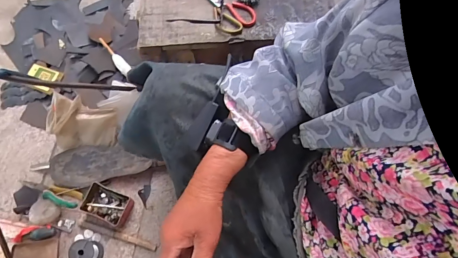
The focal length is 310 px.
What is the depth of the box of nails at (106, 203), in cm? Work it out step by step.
Edges: (84, 197), (128, 218)
True size: about 13.0 cm
Size in pixels = sqrt((128 - 84)^2 + (218 - 197)^2) = 49 px
Distance from the camera = focal length * true size / size in pixels = 310 * 13.0 / 49 = 82.2 cm
